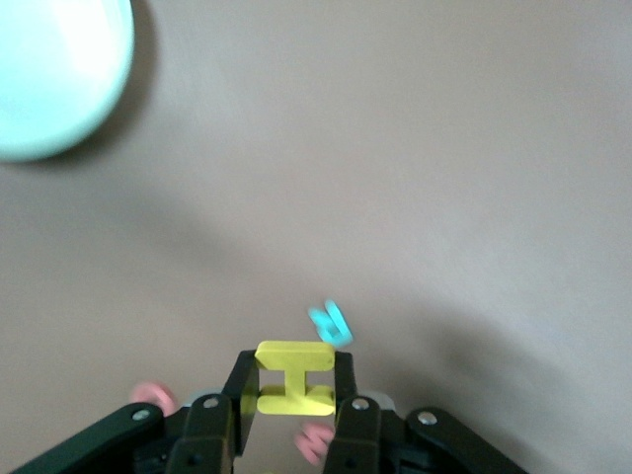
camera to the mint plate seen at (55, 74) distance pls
About 30.7 cm.

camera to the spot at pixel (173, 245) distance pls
About 33.1 cm.

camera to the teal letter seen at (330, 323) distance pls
About 33.5 cm.

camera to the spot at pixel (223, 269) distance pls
About 33.5 cm.

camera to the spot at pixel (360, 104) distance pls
About 32.4 cm.

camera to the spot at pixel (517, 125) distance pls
About 33.0 cm.

